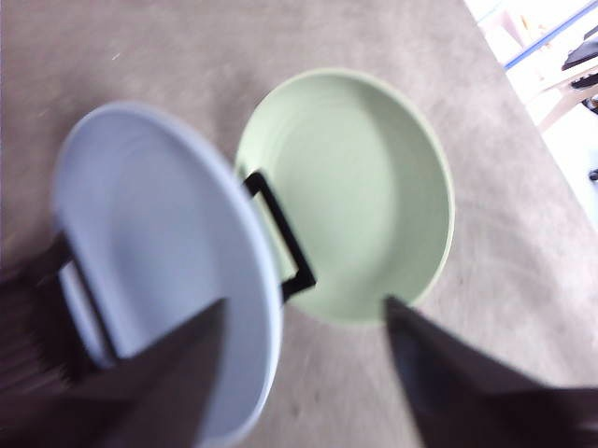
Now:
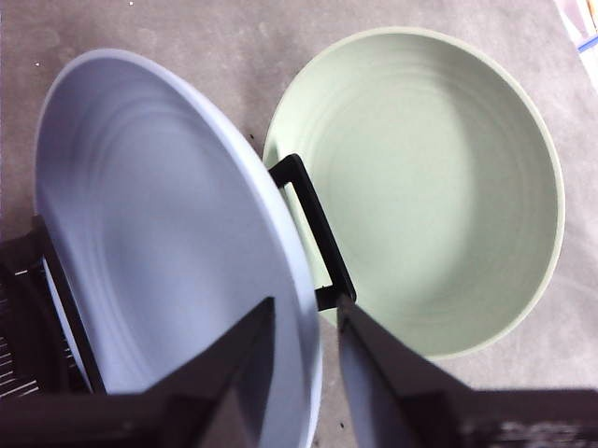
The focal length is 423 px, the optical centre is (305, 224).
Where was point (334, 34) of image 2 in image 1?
[288, 68]
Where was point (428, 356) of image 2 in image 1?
[375, 318]
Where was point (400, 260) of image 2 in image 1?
[350, 248]
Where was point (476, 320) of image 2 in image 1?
[408, 285]
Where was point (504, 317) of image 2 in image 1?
[425, 279]
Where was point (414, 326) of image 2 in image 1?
[364, 297]
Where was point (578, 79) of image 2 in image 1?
[506, 90]
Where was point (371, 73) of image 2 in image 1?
[313, 103]
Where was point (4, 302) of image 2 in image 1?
[33, 303]
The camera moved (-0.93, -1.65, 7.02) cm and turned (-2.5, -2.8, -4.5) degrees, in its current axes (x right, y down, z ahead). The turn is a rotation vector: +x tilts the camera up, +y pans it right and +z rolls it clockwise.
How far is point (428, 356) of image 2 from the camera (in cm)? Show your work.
Match in image 1: (375, 318)
Lens distortion: small
With the camera's turn undone = (375, 318) rotated by (2.5, 2.8, 4.5) degrees = (389, 306)
Shift in y = 306 - 356 = -50 px
Pixels from centre = 306 - 224 = 82 px
Depth = (focal length × move down - pixels from centre × move ahead) / shift = (423 × (-1.65) - 82 × 7.02) / (-50) = (-697.95 - 575.64) / (-50) = -1273.59 / (-50) = 25.5 cm
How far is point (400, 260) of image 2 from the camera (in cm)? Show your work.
Match in image 1: (350, 248)
Lens distortion: small
With the camera's turn undone = (350, 248) rotated by (2.5, 2.8, 4.5) degrees = (370, 234)
Shift in x = 370 - 400 = -30 px
Pixels from centre = 370 - 305 = 65 px
Depth = (focal length × move right - pixels from centre × move ahead) / shift = (423 × (-0.93) - 65 × 7.02) / (-30) = (-393.39 - 456.3) / (-30) = -849.69 / (-30) = 28.3 cm
